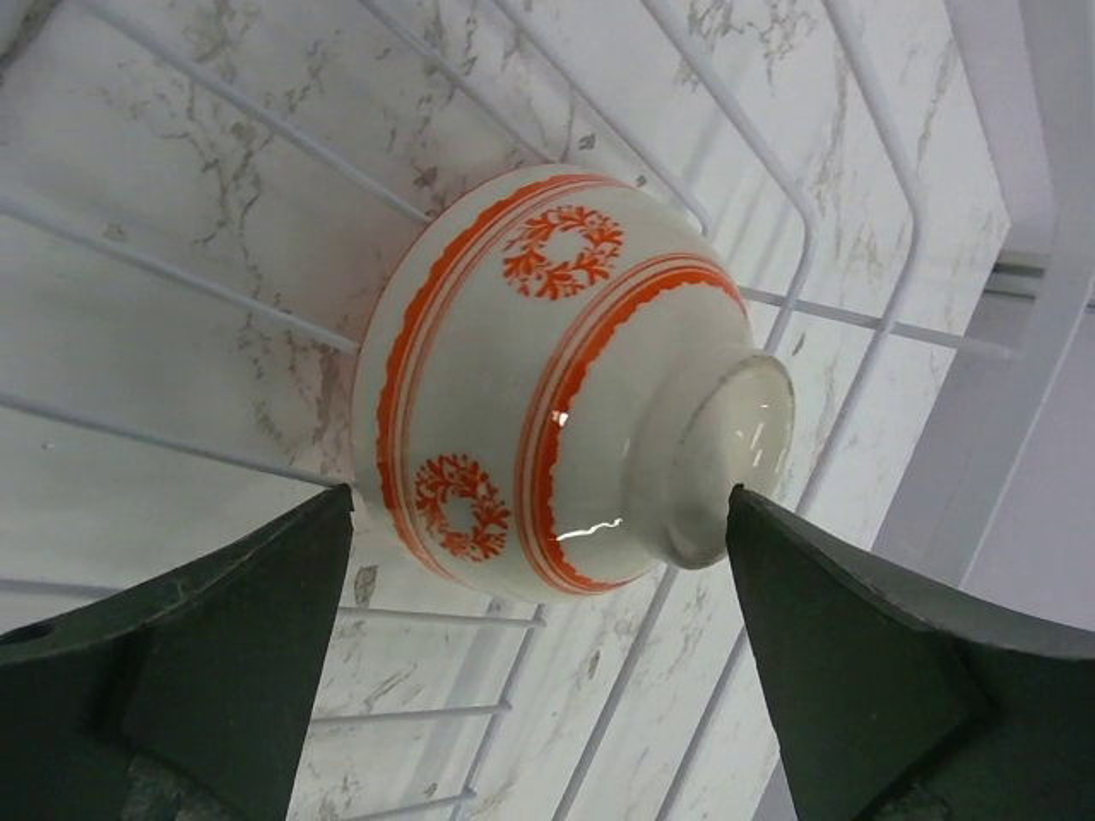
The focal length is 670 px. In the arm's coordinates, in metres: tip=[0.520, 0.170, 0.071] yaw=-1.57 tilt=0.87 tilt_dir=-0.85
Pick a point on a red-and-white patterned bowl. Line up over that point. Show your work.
Red-and-white patterned bowl: pixel (568, 401)
Where the gripper would land: (535, 505)
Error right in the picture ≈ -0.005 m (measured in the arm's xy plane; from this camera angle, the point appears right of the landing spot)
Error up in the picture ≈ 0.029 m
Picture right, in the arm's axes = (cos(yaw), sin(yaw)) = (cos(-1.57), sin(-1.57)) = (0.001, -1.000)
Picture up, in the arm's axes = (-sin(yaw), cos(yaw)) = (1.000, 0.001)
Move = error right * picture right + error up * picture up = -0.005 * (0.001, -1.000) + 0.029 * (1.000, 0.001) = (0.029, 0.005) m
Target = tip + move = (0.520, 0.170) + (0.029, 0.005) = (0.549, 0.175) m
Distance to move = sqrt(0.029^2 + 0.005^2) = 0.029 m
Lined up before moving (within 0.02 m)? 0.029 >= 0.02, so no
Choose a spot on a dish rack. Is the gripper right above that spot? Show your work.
Dish rack: pixel (1023, 401)
Where the gripper would land: (535, 505)
Error right in the picture ≈ 0.103 m
Error up in the picture ≈ 0.017 m
Picture right, in the arm's axes = (cos(yaw), sin(yaw)) = (cos(-1.57), sin(-1.57)) = (0.001, -1.000)
Picture up, in the arm's axes = (-sin(yaw), cos(yaw)) = (1.000, 0.001)
Move = error right * picture right + error up * picture up = 0.103 * (0.001, -1.000) + 0.017 * (1.000, 0.001) = (0.017, -0.103) m
Target = tip + move = (0.520, 0.170) + (0.017, -0.103) = (0.537, 0.067) m
Distance to move = sqrt(0.017^2 + (-0.103)^2) = 0.104 m
Lined up (within 0.02 m)? 0.104 >= 0.02, so no
